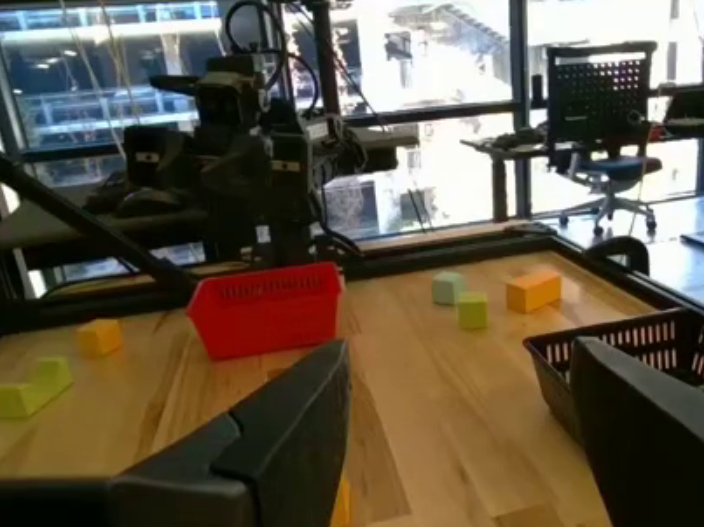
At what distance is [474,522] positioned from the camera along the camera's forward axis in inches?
13.14

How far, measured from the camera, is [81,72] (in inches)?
127.90

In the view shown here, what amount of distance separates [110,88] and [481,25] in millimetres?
2183

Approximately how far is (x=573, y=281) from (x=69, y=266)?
2.548 ft

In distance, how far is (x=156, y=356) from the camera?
617mm

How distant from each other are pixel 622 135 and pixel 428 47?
140.2 centimetres

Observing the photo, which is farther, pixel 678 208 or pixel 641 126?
pixel 678 208

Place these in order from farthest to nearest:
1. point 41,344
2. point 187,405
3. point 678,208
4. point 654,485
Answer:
point 678,208, point 41,344, point 187,405, point 654,485

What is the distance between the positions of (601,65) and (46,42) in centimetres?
284.1

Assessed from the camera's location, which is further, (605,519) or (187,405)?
(187,405)

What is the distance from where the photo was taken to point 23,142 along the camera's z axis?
3.32 m

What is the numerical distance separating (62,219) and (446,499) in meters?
0.58

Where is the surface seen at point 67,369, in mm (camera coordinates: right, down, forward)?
(-272, 102, 578)

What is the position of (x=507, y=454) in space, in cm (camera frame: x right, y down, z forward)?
(10.9, 13.4, 38.8)

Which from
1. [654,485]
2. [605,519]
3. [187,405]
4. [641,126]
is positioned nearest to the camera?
[654,485]

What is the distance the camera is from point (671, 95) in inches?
105.78

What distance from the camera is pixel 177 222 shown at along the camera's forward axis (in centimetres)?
104.6

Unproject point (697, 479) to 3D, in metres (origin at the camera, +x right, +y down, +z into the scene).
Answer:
(0.040, 0.025, 0.062)

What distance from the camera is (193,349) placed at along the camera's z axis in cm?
62.4

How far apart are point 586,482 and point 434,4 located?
351.1cm

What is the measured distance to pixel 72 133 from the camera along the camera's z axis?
10.947 feet

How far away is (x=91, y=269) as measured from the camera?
965 millimetres

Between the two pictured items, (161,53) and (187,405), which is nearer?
(187,405)
